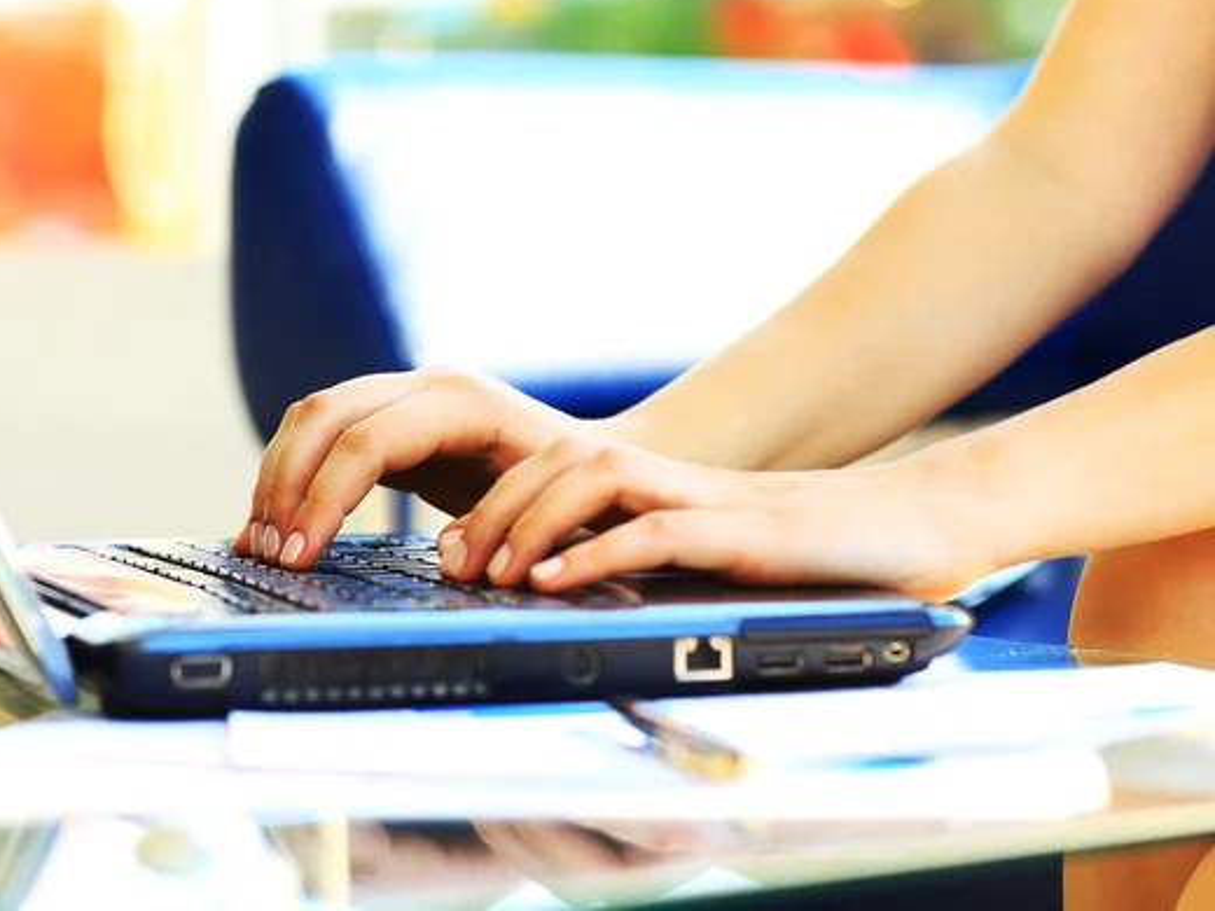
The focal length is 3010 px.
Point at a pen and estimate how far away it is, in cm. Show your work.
Pixel: (685, 746)
Opposite edges: (608, 704), (744, 774)
Size in pixels = √((744 - 608)² + (774 - 704)²) = 153 px
True size ≈ 3.9 cm
Depth = focal length × true size / size in pixels = 3010 × 3.9 / 153 = 76.7 cm
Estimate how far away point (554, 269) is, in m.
1.904
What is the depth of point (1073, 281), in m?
1.270
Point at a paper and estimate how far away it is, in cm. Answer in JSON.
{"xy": [482, 797], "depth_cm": 73.6}
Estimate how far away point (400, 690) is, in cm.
82.3
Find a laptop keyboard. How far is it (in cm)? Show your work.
Pixel: (337, 578)
Opposite edges: (85, 550), (632, 601)
Size in pixels = √((632 - 85)² + (601 - 550)²) = 549 px
True size ≈ 17.3 cm
Depth = focal length × true size / size in pixels = 3010 × 17.3 / 549 = 94.9 cm
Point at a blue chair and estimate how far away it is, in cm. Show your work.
Pixel: (512, 148)
Opposite edges: (232, 267), (1003, 106)
Size in pixels = √((1003 - 232)² + (267 - 106)²) = 788 px
True size ≈ 50.0 cm
Depth = focal length × true size / size in pixels = 3010 × 50.0 / 788 = 191.0 cm
